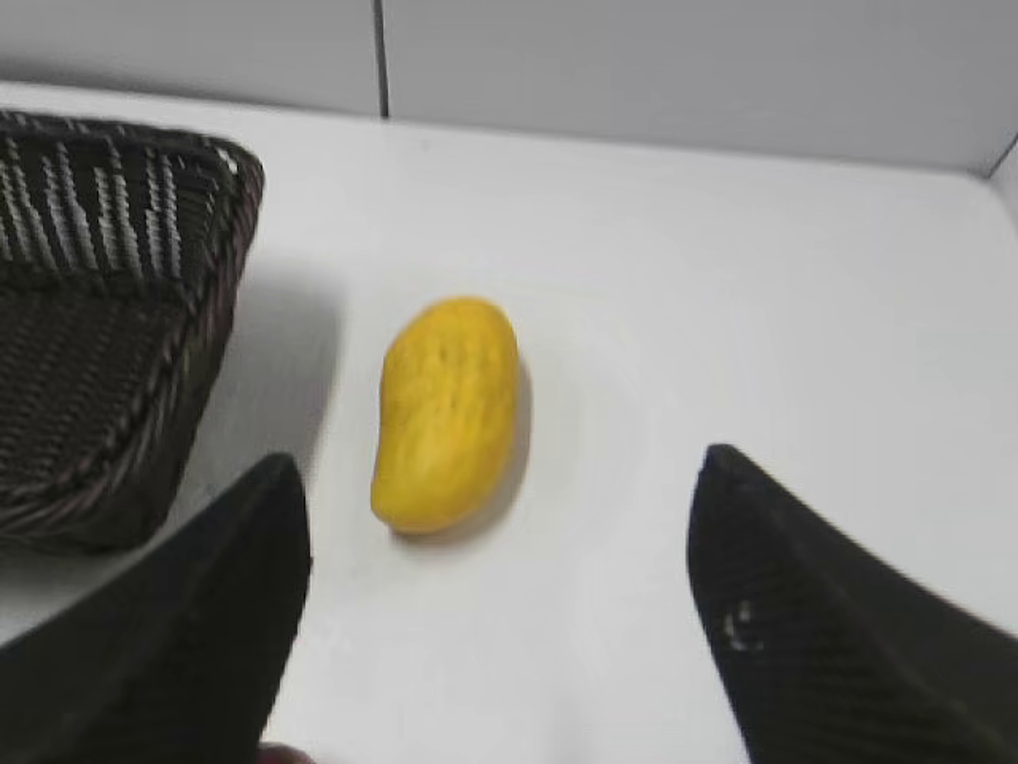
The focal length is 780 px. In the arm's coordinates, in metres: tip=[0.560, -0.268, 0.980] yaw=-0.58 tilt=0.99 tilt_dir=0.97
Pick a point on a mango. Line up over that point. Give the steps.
Mango: pixel (449, 413)
Spot straight below the gripper: (475, 713)
Error right in the picture ≈ -0.012 m
Error up in the picture ≈ 0.106 m
Picture right, in the arm's axes = (cos(yaw), sin(yaw)) = (cos(-0.58), sin(-0.58)) = (0.836, -0.548)
Picture up, in the arm's axes = (-sin(yaw), cos(yaw)) = (0.548, 0.836)
Move = error right × picture right + error up × picture up = -0.012 × (0.836, -0.548) + 0.106 × (0.548, 0.836) = (0.048, 0.095) m
New position = tip + move = (0.560, -0.268) + (0.048, 0.095) = (0.608, -0.173) m
Length of the move = √(0.048² + 0.095²) = 0.106 m
Lined up already (within 0.02 m)? 0.106 ≥ 0.02, so no
